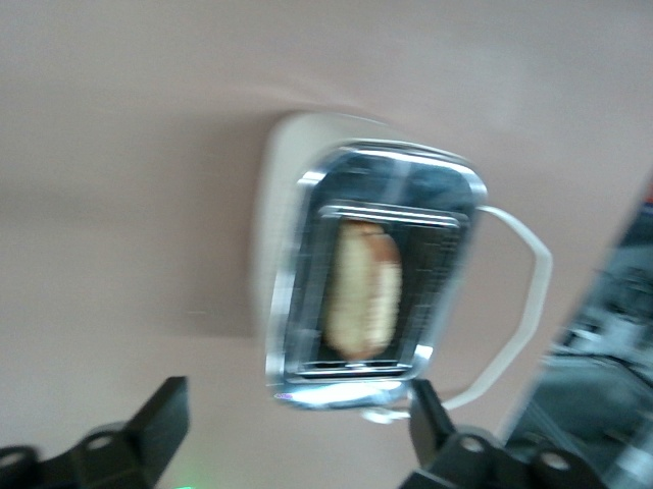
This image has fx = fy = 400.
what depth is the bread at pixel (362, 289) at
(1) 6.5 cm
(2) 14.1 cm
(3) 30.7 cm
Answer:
(3) 30.7 cm
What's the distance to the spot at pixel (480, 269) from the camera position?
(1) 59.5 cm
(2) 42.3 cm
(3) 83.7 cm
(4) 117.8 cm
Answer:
(1) 59.5 cm
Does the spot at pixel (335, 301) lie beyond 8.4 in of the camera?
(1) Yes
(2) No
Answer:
(1) Yes
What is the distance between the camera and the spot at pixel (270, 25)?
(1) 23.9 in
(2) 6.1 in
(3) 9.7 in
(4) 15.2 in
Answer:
(4) 15.2 in
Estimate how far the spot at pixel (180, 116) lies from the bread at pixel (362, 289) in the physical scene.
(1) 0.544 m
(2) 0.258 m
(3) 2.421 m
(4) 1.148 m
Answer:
(2) 0.258 m
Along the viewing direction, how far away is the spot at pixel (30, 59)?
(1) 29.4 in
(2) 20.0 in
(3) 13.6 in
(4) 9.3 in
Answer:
(3) 13.6 in
